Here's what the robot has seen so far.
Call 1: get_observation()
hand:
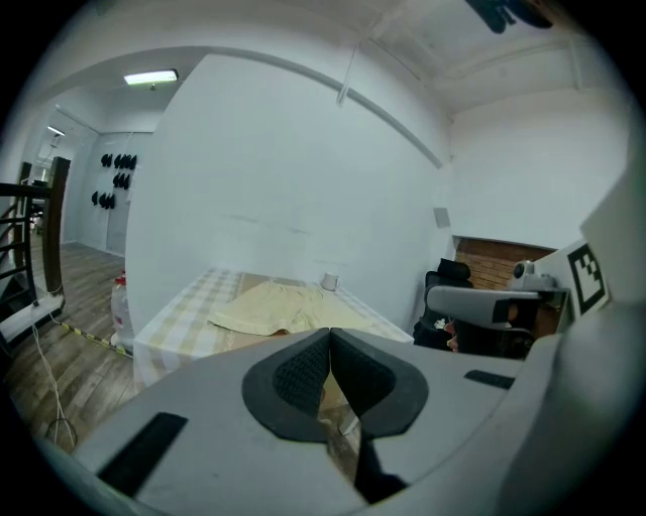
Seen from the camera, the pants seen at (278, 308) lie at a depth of 489 mm.
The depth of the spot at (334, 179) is 873 mm.
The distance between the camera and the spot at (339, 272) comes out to 987 mm.
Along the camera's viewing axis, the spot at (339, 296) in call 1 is 770 mm out.
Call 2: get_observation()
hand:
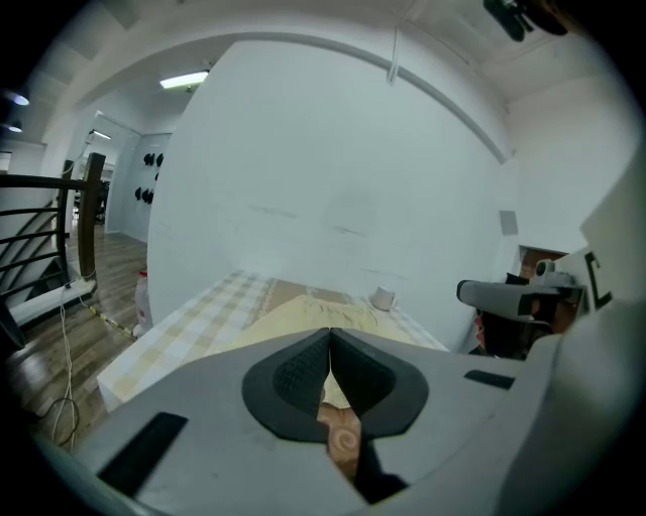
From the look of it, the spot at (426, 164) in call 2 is 654 mm from the camera.
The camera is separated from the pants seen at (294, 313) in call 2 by 424 mm.
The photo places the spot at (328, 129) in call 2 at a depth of 566 mm.
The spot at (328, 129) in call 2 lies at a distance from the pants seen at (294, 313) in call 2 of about 761 mm.
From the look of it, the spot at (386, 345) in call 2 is 78 mm from the camera.
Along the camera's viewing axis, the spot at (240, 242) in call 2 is 600 mm out.
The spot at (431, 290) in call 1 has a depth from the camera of 127 mm.
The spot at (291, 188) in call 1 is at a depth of 788 mm.
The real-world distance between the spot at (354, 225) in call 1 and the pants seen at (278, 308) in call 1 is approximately 715 mm.
